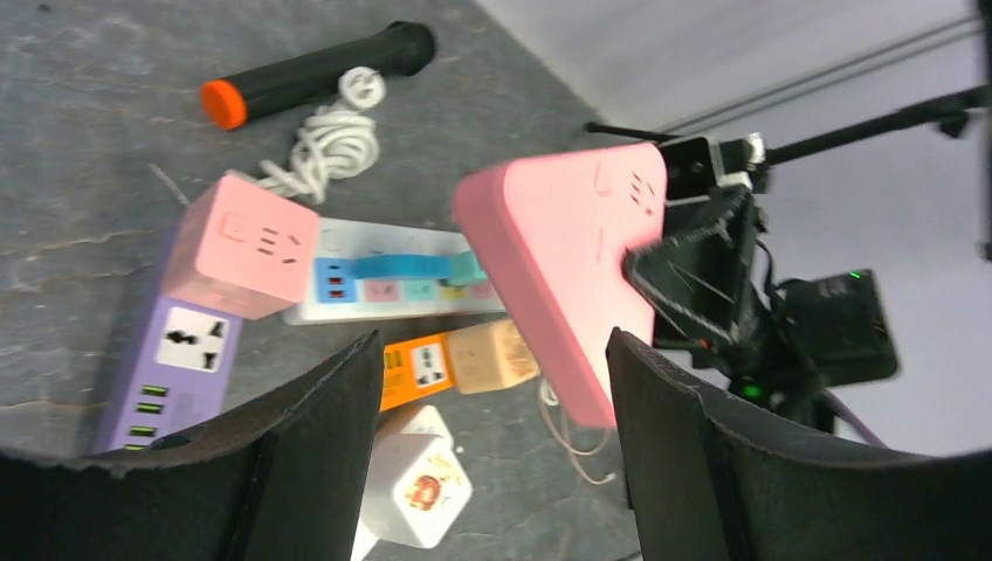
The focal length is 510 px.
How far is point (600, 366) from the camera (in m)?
0.224
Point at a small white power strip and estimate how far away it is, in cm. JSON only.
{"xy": [345, 298], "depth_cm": 38.5}
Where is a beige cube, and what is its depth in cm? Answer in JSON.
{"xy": [494, 362], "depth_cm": 42.3}
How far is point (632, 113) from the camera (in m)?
0.936
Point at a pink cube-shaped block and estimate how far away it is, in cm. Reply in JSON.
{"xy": [246, 242], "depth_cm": 27.1}
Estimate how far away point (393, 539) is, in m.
0.344
